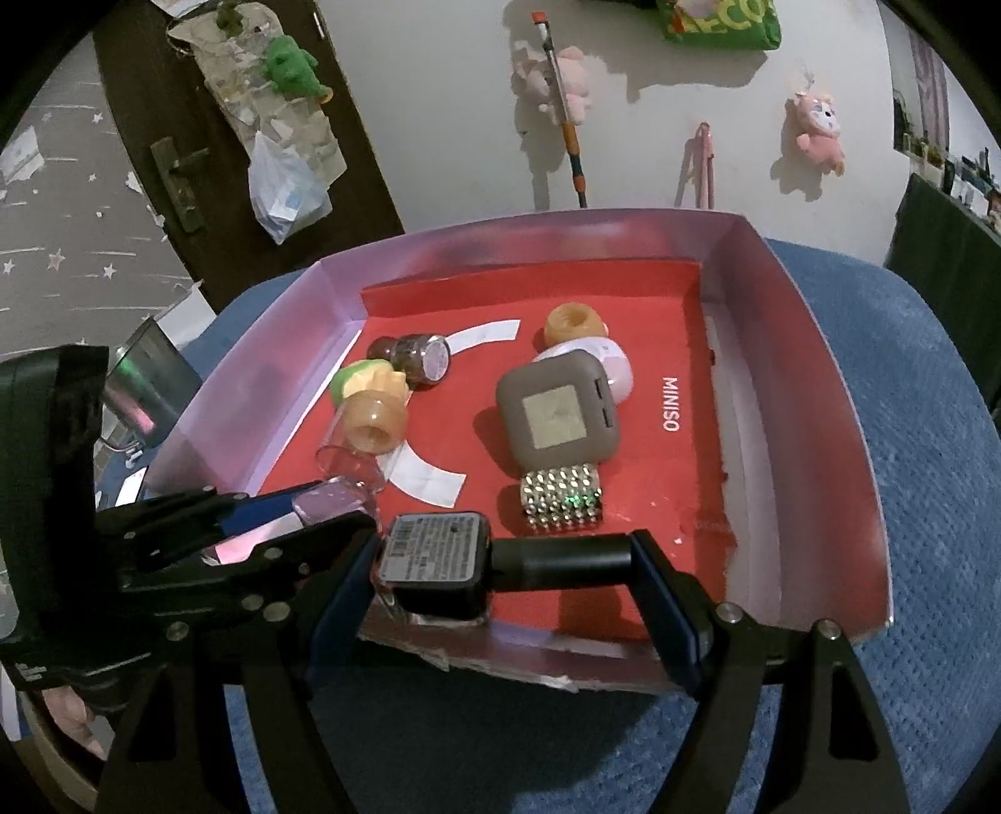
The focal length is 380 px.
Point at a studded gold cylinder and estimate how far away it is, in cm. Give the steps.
Location: (561, 498)
Edges: (522, 505), (601, 493)
Size in pixels = √((601 - 522)² + (505 - 493)²) = 80 px
Real size ≈ 3.0 cm
Distance = focal length · real size / size in pixels = 380 · 3.0 / 80 = 14.2 cm
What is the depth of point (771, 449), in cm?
14.3
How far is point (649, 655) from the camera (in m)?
0.11
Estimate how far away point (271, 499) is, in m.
0.15
